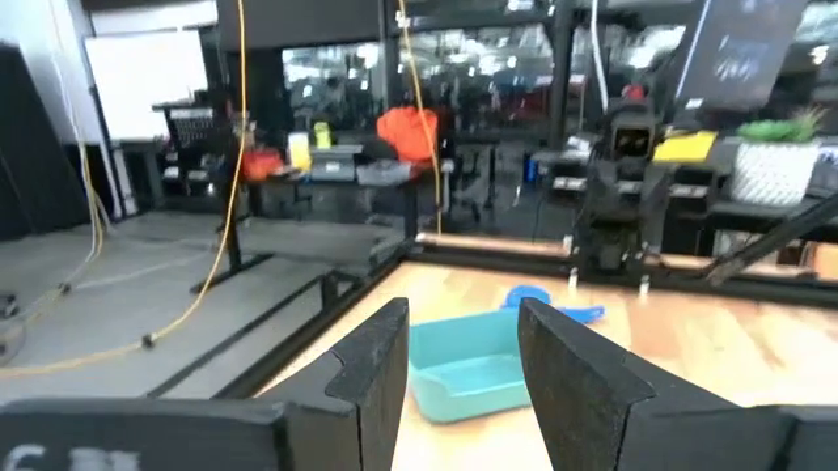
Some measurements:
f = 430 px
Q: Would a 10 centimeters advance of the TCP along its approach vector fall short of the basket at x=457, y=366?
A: Yes
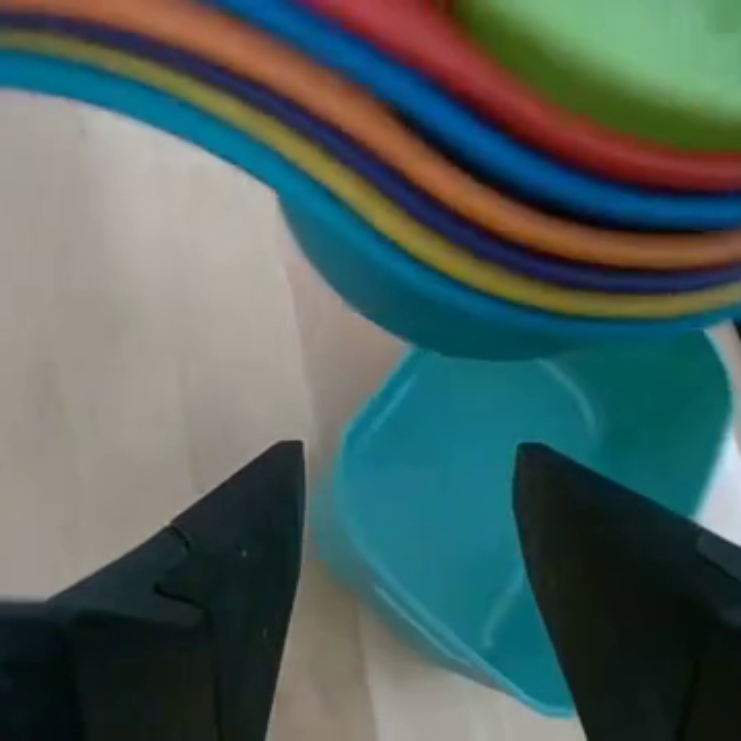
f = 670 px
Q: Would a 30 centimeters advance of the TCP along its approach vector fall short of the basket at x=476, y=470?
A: No
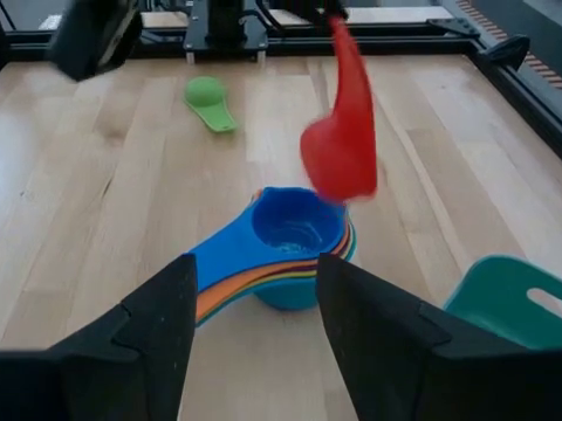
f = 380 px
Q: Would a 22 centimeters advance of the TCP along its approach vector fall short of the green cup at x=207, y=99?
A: Yes
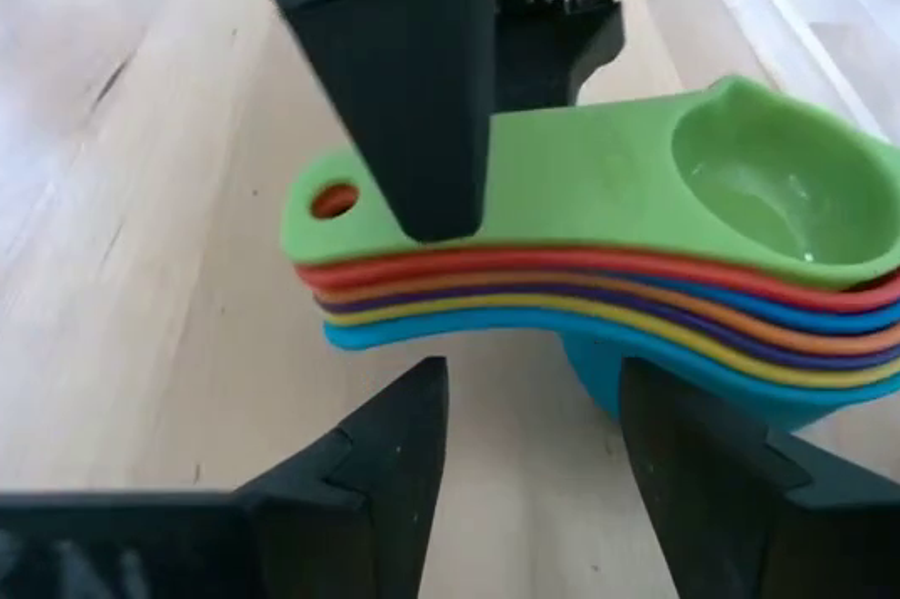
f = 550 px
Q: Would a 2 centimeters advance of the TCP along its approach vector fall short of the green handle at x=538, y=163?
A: No
